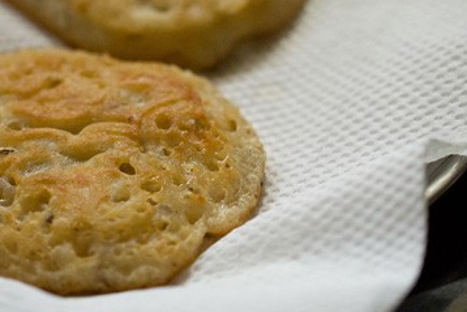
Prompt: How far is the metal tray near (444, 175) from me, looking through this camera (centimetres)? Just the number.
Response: 33.8

